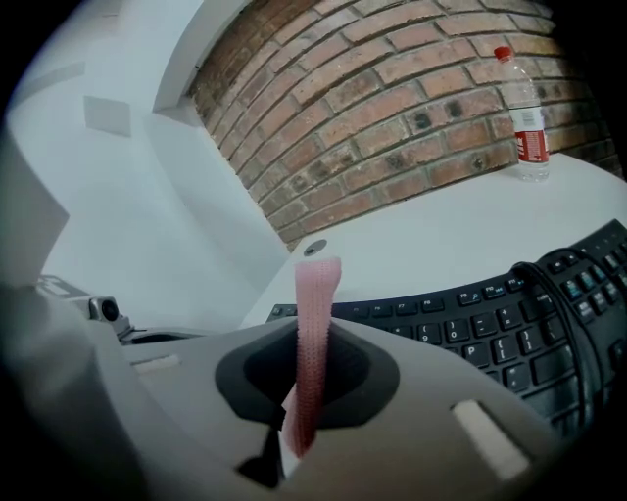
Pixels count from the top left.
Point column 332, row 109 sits 10 inches from the camera.
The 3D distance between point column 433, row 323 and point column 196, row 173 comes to 23 inches.
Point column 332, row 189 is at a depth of 14 inches.
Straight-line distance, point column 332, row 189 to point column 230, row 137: 14 inches.
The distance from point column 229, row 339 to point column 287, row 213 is 17 inches.
